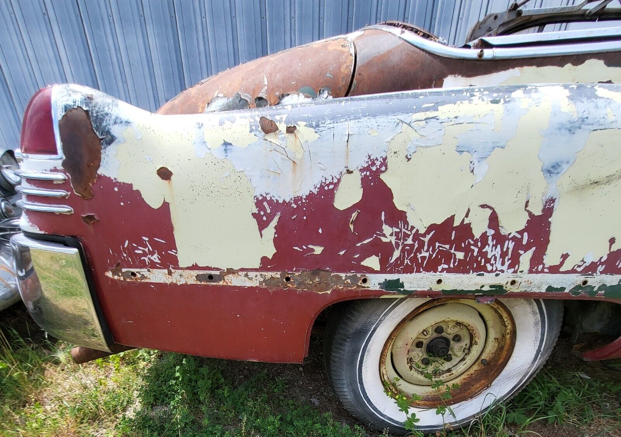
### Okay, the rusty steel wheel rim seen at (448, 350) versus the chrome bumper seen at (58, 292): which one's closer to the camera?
The chrome bumper

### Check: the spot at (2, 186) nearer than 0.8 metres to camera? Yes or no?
No

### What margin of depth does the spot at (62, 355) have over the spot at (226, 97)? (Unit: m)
0.35 metres

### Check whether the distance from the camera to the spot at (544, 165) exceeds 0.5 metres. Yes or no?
Yes

